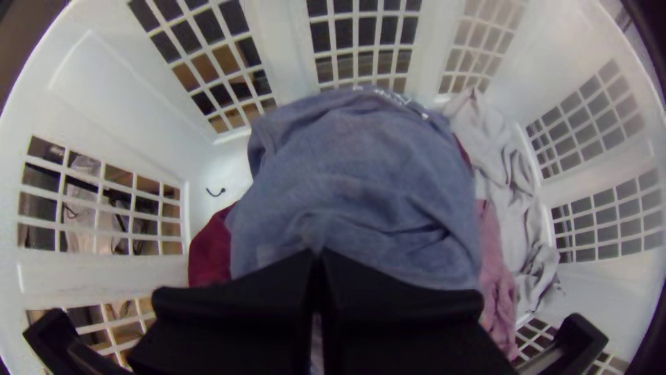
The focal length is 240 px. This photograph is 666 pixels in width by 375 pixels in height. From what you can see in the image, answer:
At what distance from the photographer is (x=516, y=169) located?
0.23 meters

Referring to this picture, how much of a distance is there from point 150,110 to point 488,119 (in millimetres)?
381

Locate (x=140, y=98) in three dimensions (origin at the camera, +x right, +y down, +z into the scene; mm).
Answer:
(-158, -84, 160)

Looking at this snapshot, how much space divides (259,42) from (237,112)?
0.332 feet

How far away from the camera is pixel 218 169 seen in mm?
282

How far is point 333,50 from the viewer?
18.5 cm

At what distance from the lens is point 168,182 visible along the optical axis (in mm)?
227

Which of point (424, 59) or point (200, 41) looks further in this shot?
point (424, 59)

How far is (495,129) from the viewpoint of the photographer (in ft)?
0.78

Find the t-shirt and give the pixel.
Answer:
[354,180]

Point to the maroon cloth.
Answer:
(209, 253)

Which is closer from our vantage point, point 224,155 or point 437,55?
point 437,55

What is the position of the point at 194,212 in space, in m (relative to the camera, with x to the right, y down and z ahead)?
(-0.144, 0.024, 0.257)

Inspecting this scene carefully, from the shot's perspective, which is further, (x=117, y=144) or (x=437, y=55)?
(x=437, y=55)

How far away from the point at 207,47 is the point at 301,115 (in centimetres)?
10.2

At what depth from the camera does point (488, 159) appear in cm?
23.1

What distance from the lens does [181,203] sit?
245mm

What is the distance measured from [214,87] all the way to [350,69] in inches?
5.34

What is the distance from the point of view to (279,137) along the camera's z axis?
17.2 centimetres
